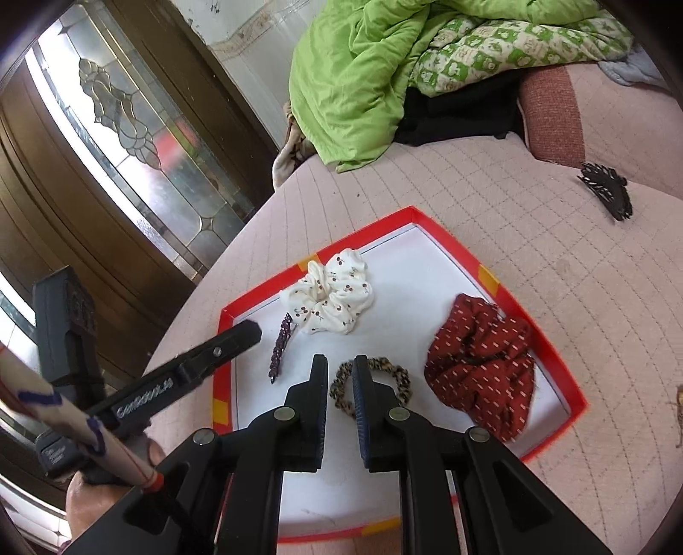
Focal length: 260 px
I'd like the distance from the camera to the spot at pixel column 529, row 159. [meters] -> That's 0.290 m.
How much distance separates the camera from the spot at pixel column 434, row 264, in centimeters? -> About 24.2 cm.
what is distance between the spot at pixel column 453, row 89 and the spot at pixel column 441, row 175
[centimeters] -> Estimated: 19.2 cm.
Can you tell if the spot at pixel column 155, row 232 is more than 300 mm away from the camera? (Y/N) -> Y
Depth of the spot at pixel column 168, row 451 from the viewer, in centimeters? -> Roughly 23.0 cm from the viewpoint.
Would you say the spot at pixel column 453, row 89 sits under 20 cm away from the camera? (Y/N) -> N
